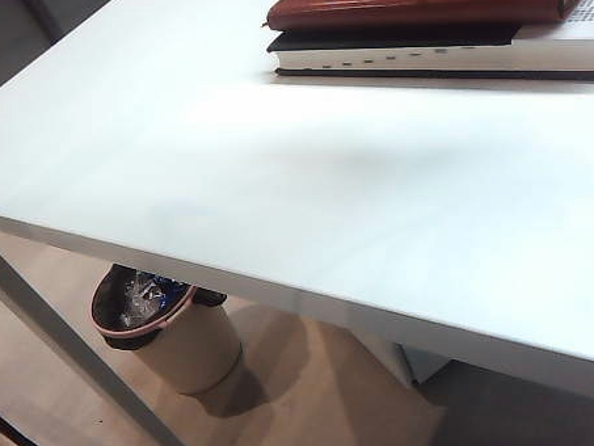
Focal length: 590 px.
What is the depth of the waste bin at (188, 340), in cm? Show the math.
Real size ≈ 32.3 cm
Edges: (92, 313), (239, 354)
Size in pixels = sqrt((239 - 92)^2 + (354 - 313)^2) = 153 px
Depth = focal length * real size / size in pixels = 590 * 32.3 / 153 = 124.6 cm
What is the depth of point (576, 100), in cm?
30.2
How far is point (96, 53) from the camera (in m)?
0.712
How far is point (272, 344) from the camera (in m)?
1.309
